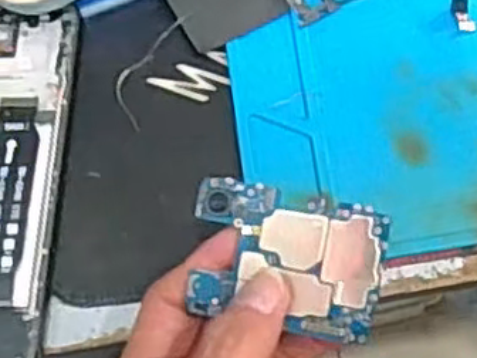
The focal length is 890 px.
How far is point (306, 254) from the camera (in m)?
0.305
